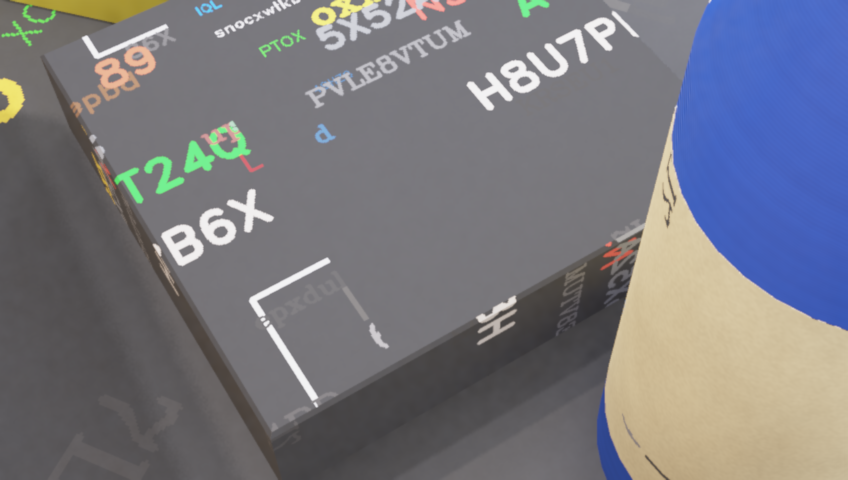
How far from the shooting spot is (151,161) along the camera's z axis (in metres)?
0.24

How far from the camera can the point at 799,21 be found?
130 millimetres

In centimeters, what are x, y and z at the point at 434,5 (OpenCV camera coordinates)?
(0.2, -5.2, 26.4)

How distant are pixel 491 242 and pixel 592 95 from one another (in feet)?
0.14

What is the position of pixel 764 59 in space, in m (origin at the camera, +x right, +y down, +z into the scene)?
(0.038, -0.020, 0.134)

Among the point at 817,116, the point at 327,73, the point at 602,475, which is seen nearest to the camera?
the point at 817,116

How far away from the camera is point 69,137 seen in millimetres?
278

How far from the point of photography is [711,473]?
7.47 inches

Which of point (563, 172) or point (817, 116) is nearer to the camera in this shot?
point (817, 116)

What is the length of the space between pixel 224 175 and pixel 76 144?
0.186 feet

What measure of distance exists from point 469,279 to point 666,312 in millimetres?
59

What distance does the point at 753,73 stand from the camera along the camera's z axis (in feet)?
0.45

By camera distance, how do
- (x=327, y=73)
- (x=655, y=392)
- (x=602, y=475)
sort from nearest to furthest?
(x=655, y=392), (x=602, y=475), (x=327, y=73)

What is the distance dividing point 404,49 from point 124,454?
10.2 centimetres

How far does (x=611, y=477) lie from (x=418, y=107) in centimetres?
8.4

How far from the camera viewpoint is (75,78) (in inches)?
9.97

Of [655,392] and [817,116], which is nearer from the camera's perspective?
[817,116]

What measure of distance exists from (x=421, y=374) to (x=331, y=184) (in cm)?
4.3

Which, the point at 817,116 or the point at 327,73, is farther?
the point at 327,73

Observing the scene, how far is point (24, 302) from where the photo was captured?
0.833 feet

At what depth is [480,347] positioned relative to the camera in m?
0.23

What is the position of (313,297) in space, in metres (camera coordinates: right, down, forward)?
(-0.021, 0.011, 0.223)

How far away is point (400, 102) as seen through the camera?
249mm
